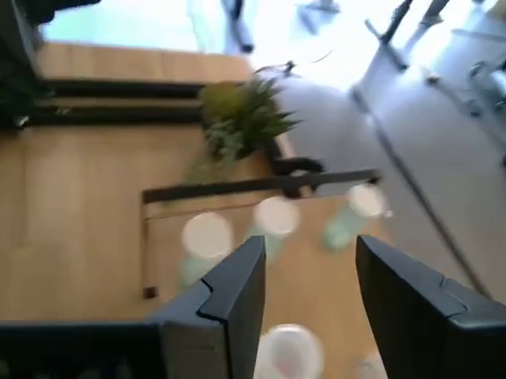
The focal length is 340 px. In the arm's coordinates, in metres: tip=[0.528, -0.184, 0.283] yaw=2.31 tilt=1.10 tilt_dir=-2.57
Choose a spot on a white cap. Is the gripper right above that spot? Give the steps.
White cap: at (288, 353)
Going straight down, the gripper lands: below the picture
Offset right in the picture ≈ 0.020 m
Offset up in the picture ≈ -0.006 m, ignoring height (the point only appears above the landing spot because of the viewpoint)
Picture right, in the arm's axes = (cos(yaw), sin(yaw)) = (cos(2.31), sin(2.31)) = (-0.674, 0.739)
Picture up, in the arm's axes = (-sin(yaw), cos(yaw)) = (-0.739, -0.674)
Move = offset right · picture right + offset up · picture up = 0.020 · (-0.674, 0.739) + (-0.006) · (-0.739, -0.674) = (-0.009, 0.019) m
Target = tip + move = (0.528, -0.184) + (-0.009, 0.019) = (0.519, -0.165) m
Length of the move = √((-0.009)² + 0.019²) = 0.021 m
Lined up (within 0.02 m)? 0.021 ≥ 0.02, so no
